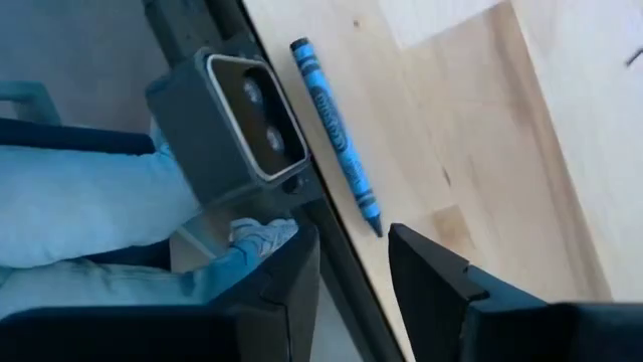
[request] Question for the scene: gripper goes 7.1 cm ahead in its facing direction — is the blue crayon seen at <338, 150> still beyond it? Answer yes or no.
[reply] No
